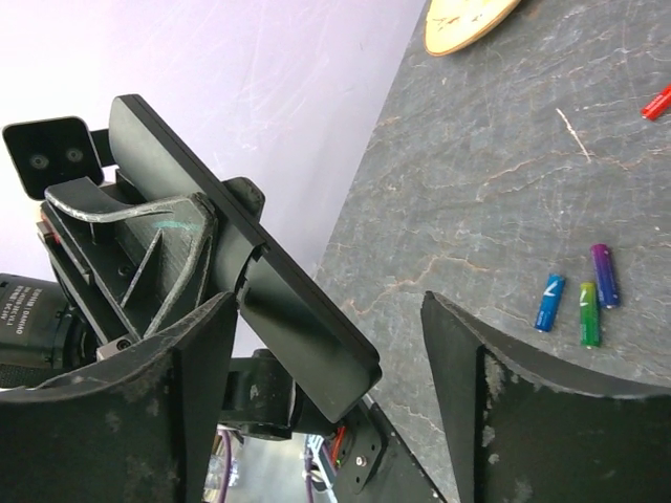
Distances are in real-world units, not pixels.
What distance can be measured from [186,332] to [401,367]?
1.168 ft

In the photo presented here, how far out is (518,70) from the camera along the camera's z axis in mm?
402

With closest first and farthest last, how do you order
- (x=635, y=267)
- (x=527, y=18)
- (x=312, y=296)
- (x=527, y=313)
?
(x=312, y=296) → (x=635, y=267) → (x=527, y=313) → (x=527, y=18)

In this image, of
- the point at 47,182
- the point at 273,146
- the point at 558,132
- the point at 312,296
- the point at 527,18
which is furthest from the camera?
the point at 273,146

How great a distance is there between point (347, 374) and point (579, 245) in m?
0.243

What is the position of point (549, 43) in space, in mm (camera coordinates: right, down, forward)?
(201, -194, 376)

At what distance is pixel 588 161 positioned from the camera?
0.307 metres

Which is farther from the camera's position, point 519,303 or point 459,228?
point 459,228

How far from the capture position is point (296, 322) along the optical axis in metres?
0.138

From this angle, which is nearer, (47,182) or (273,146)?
(47,182)

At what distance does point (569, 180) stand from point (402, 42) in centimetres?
48.0

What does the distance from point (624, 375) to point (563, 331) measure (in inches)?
1.87

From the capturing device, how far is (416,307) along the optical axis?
43.6 centimetres

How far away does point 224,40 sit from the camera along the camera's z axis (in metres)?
0.607

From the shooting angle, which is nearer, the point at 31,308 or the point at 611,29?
the point at 31,308

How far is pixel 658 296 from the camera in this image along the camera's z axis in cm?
24.1

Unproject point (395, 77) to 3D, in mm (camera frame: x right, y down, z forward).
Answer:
(98, -277, 645)

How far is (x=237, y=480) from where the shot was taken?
733 millimetres

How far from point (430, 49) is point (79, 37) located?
1.543 feet

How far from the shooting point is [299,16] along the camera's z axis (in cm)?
62.9

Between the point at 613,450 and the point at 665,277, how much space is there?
24.6cm

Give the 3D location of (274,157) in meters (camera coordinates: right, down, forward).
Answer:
(-0.099, -0.157, 0.682)

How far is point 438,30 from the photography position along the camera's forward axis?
0.527 metres
